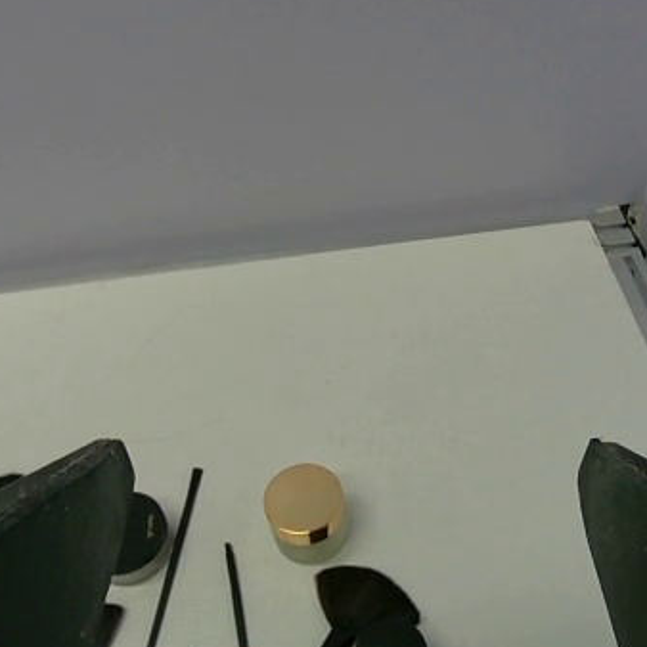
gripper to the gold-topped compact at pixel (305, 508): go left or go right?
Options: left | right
left
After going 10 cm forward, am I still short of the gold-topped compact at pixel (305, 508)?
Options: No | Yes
Yes
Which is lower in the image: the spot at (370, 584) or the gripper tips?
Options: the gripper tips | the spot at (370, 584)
the spot at (370, 584)
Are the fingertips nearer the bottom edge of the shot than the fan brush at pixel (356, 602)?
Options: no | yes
no
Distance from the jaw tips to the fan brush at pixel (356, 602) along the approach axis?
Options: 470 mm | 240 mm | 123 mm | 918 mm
123 mm
